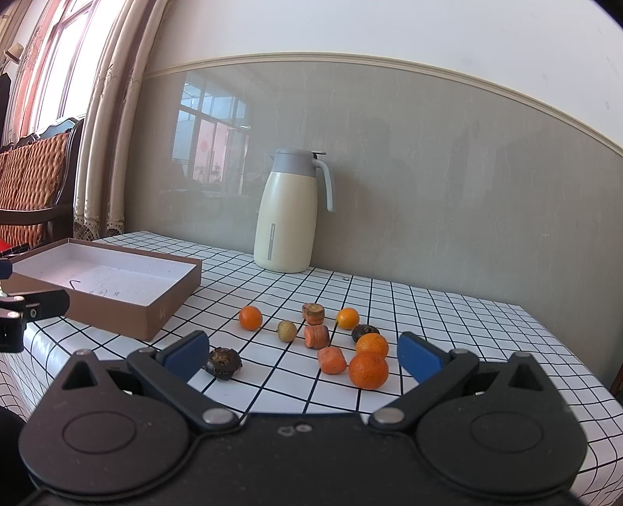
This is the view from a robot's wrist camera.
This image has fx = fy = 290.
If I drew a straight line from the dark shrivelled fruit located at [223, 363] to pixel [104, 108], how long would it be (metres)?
About 0.909 m apart.
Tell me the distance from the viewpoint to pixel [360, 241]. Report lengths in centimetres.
Roughly 71.3 cm from the viewpoint.
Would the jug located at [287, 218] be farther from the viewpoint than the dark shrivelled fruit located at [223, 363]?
yes
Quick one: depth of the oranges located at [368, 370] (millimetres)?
About 281 mm.
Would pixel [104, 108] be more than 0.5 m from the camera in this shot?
yes
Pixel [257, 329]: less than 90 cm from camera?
yes
